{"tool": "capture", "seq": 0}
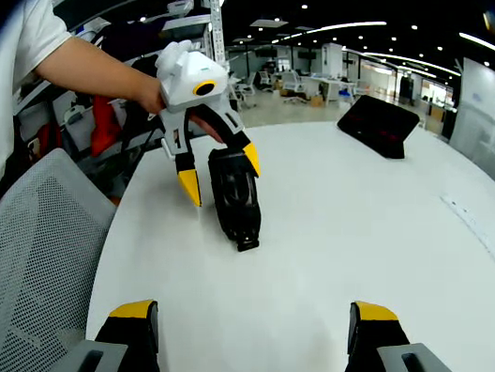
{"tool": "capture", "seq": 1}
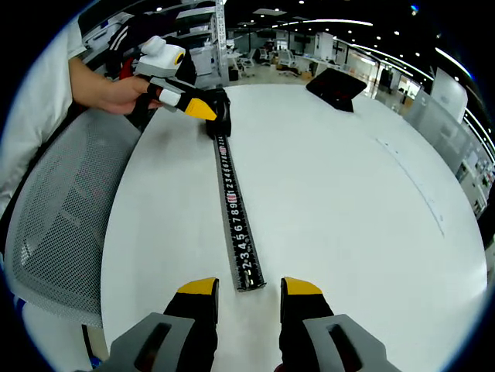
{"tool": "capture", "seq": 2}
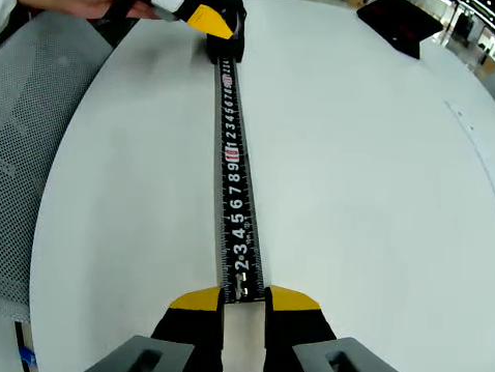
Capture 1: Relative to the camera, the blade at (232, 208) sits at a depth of 18 cm.
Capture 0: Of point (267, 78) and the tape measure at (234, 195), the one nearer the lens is the tape measure at (234, 195).
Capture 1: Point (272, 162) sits 24 cm from the camera.
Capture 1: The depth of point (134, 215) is 19 cm.
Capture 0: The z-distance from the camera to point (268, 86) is 474 cm.
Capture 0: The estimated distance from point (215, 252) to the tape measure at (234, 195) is 7 cm.
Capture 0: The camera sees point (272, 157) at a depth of 39 cm.
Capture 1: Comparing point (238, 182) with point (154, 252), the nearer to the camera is point (154, 252).
